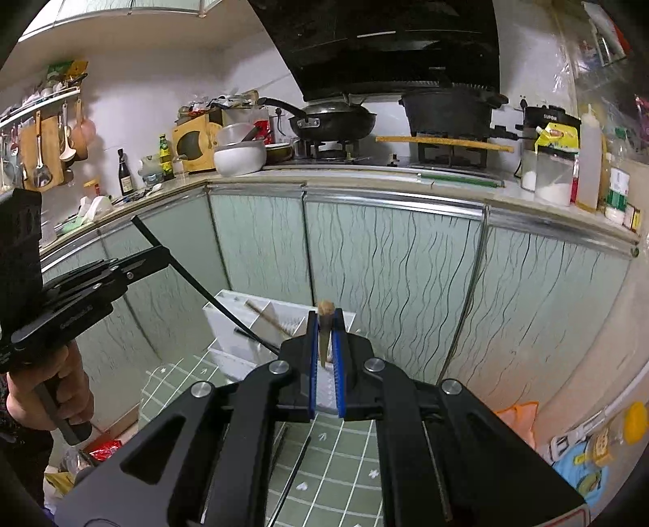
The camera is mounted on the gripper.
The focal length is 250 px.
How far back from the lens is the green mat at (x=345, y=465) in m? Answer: 0.287 m
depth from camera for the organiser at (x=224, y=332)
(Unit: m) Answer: 0.382 m
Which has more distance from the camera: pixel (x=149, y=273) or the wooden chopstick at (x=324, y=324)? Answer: pixel (x=149, y=273)
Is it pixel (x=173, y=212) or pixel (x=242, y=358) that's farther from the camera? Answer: pixel (x=173, y=212)
